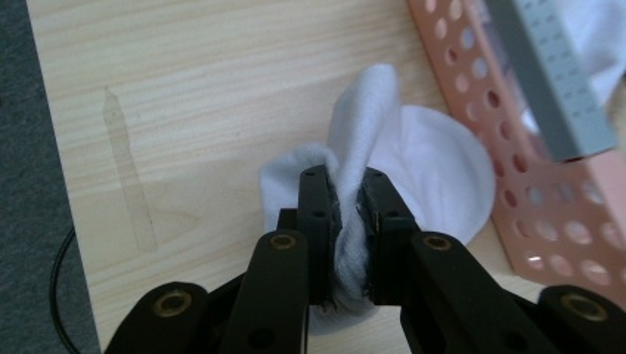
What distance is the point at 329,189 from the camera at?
102 millimeters
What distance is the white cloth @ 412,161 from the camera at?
164 millimeters
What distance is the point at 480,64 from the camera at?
140 millimeters
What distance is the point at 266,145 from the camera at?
171 millimeters
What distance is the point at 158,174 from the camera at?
166 millimeters
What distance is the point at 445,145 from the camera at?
163 millimeters
